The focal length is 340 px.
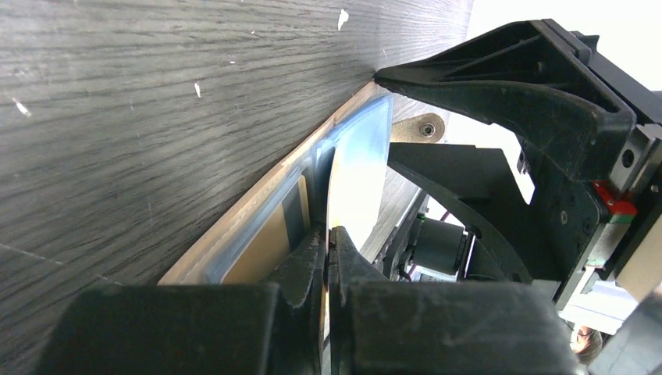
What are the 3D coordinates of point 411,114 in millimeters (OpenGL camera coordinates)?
(70, 65, -289)

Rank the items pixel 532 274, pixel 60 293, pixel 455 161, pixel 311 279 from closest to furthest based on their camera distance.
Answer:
pixel 60 293
pixel 311 279
pixel 532 274
pixel 455 161

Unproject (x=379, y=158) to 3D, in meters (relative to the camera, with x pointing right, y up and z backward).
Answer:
(0.028, 0.018, -0.197)

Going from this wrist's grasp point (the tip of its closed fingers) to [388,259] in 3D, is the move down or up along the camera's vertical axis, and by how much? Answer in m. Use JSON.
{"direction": "down", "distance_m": 0.055}

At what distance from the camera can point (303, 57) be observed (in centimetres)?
11.7

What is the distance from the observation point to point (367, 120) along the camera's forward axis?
16.6cm

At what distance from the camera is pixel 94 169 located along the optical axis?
6.1cm

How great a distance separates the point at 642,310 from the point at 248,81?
10.9 centimetres

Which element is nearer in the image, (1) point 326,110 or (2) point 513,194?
(1) point 326,110

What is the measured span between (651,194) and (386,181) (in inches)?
7.00

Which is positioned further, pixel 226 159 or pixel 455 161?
pixel 455 161

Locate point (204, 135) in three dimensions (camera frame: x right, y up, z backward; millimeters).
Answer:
(-31, 14, -84)

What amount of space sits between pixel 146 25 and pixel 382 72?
13.6cm

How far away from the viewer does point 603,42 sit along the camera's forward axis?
50.3 cm

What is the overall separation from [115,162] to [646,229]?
15.4 centimetres

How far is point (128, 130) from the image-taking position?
0.214 feet

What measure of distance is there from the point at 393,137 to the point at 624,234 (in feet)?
0.419

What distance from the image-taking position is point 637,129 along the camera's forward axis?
103 millimetres

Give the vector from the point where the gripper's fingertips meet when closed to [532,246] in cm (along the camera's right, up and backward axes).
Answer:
(9.3, -0.8, -0.1)

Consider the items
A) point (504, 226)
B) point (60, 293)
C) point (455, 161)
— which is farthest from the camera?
point (455, 161)

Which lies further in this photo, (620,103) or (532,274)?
(532,274)

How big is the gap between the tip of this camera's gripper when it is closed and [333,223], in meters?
0.012

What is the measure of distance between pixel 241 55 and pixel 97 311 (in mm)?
74

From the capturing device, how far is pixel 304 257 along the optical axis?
0.328ft

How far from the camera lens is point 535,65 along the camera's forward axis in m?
0.147

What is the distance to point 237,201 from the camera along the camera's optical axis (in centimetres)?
10.3

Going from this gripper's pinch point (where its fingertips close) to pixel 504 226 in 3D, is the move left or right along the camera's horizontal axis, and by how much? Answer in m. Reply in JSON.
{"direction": "right", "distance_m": 0.085}
